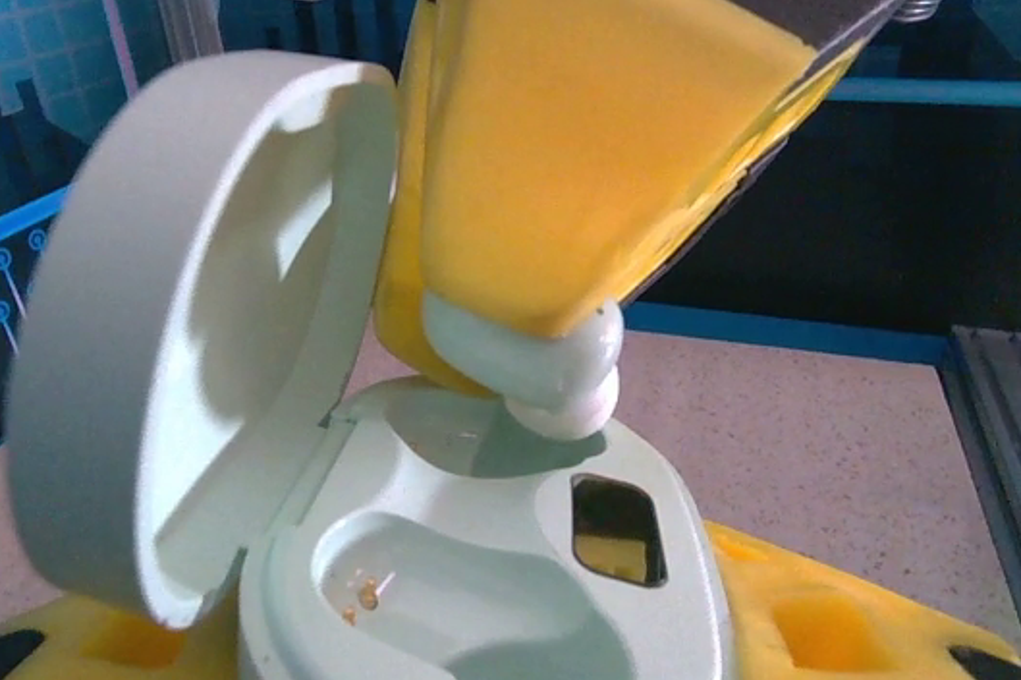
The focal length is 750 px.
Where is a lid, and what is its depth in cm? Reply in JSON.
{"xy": [182, 290], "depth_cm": 4.3}
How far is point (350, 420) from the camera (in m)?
0.080
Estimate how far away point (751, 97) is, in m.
0.064
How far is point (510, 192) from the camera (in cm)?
6.6
